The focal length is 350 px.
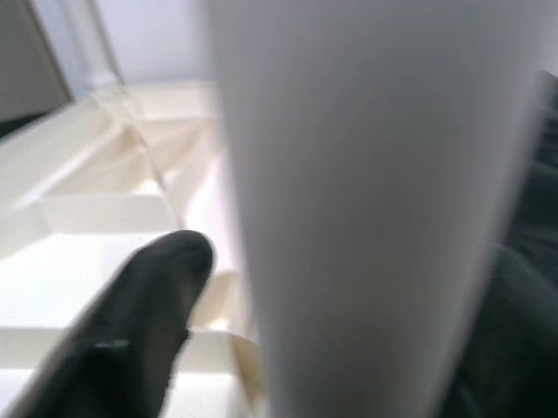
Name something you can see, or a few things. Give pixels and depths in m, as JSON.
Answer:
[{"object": "leg", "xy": [366, 175], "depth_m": 0.049}]

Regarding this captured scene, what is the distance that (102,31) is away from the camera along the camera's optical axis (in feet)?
1.44

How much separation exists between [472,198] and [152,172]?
10.46 inches

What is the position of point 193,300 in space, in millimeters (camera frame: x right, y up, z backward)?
(-20, -22, -81)

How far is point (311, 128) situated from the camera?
47 mm

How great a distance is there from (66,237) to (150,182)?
2.98 inches

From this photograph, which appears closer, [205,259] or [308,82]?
[308,82]

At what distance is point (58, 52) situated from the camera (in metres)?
0.42

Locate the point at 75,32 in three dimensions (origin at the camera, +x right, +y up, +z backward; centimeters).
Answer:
(-25.6, 21.5, -44.1)

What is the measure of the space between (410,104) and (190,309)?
0.06m

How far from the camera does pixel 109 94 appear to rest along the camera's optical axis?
1.384ft

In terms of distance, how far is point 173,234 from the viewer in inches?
3.49

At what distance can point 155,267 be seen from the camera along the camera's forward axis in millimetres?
72

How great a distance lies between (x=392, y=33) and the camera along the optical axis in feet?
0.14

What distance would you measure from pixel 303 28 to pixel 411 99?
0.053 ft

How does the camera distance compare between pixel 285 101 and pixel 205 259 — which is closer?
pixel 285 101

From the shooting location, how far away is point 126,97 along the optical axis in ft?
1.35

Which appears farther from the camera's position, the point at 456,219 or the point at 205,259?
the point at 205,259
